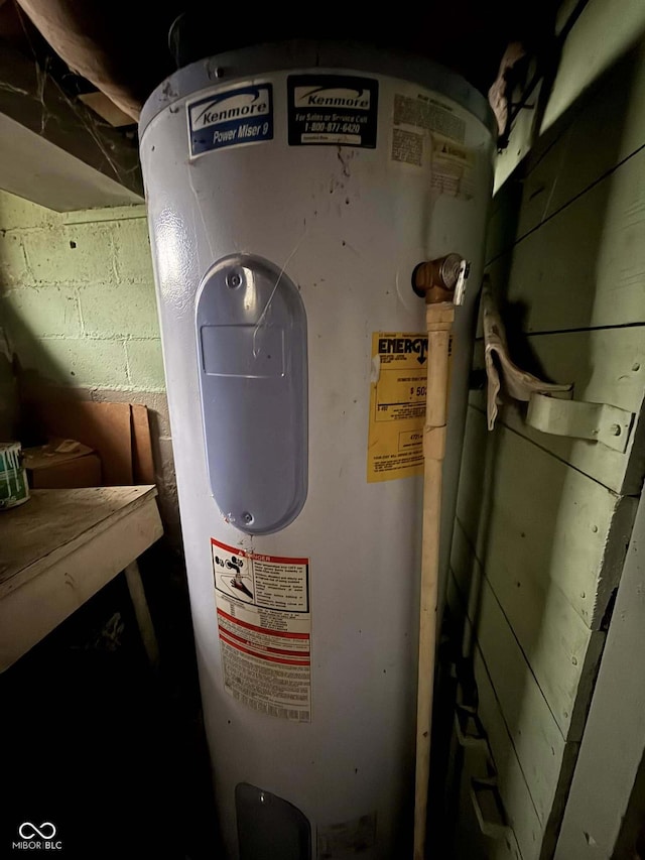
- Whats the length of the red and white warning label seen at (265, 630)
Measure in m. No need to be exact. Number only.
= 0.26
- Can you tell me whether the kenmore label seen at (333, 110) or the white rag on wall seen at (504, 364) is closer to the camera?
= kenmore label
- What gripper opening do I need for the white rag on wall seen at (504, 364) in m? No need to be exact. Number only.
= 0.12
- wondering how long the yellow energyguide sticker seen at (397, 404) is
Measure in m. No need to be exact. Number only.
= 0.20
